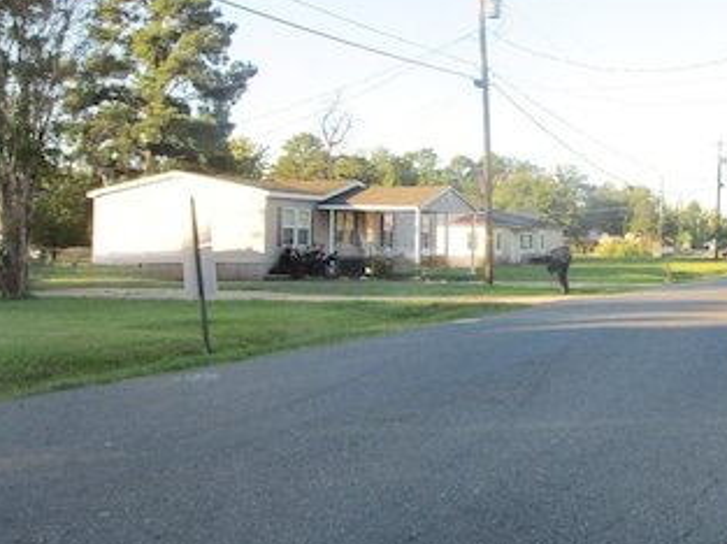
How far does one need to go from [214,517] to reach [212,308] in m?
16.7

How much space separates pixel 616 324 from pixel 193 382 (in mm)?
8187

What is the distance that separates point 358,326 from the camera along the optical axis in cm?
1781

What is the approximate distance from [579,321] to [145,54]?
4304cm

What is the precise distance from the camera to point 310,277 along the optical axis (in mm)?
41132

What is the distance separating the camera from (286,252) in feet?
138

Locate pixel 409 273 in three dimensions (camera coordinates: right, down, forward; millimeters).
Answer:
(1991, 30, 44025)

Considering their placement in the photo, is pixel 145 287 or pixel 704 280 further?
pixel 704 280

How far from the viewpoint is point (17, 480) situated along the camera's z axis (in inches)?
263

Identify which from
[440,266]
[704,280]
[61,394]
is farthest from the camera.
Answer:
[440,266]

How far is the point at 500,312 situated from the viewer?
21871 mm

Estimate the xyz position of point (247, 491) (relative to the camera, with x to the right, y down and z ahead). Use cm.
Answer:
(-65, 125, 623)

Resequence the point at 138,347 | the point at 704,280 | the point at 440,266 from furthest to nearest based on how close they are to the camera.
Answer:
the point at 440,266, the point at 704,280, the point at 138,347

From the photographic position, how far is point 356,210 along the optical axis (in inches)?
1864

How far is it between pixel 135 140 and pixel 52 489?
163 ft

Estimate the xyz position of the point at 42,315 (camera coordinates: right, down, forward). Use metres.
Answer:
(-5.70, 0.73, 19.78)

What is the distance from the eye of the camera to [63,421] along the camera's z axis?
8826 mm

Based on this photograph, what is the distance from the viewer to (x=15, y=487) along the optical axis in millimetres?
6493

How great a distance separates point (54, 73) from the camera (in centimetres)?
2518

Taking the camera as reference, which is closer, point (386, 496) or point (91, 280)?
point (386, 496)

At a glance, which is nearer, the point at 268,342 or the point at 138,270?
the point at 268,342

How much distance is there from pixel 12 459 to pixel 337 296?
20655mm

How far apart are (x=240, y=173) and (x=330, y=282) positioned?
29.6 metres
